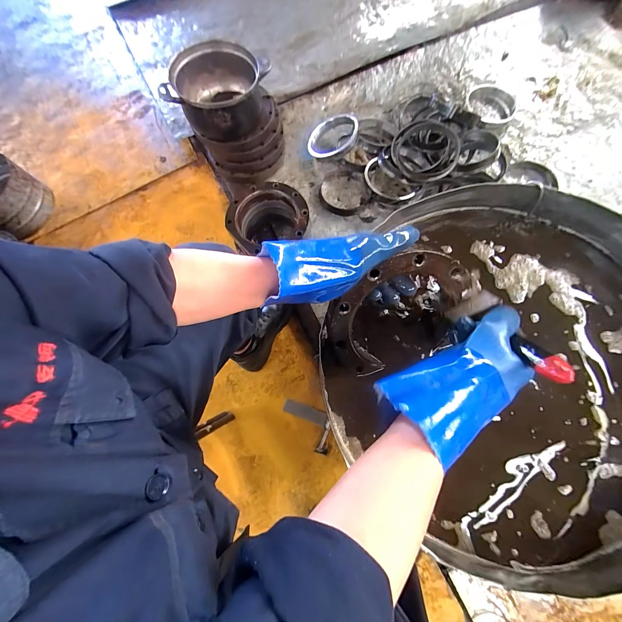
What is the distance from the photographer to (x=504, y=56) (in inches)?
41.06

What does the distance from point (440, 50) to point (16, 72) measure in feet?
5.96

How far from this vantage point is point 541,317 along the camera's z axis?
47.7 centimetres

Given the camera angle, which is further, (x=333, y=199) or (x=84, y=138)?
(x=84, y=138)

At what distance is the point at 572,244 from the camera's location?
51.5cm

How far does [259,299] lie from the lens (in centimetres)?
35.0

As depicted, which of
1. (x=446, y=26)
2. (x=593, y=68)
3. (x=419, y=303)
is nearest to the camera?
(x=419, y=303)

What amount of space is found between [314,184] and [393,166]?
0.832 feet

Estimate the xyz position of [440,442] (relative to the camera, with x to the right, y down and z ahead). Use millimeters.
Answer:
(115, 117, 255)

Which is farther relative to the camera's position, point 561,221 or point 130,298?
point 561,221

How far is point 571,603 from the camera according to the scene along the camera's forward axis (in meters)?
0.66

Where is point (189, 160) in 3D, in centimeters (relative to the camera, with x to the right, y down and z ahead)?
(-44.3, -54.9, 104.4)

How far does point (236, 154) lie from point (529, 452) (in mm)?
986

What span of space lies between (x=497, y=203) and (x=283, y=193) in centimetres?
49.9

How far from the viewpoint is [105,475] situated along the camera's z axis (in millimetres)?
210

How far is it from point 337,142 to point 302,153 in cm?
12.7

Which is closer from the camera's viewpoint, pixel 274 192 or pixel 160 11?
pixel 274 192

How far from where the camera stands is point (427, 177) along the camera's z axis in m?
0.82

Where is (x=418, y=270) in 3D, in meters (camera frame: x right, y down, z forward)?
(0.148, -0.056, 0.394)

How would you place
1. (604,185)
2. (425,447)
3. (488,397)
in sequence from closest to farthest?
(425,447) → (488,397) → (604,185)

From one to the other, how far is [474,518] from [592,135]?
122.2 cm

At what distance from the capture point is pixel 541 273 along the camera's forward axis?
1.614 ft

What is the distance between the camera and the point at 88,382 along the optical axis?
0.23m
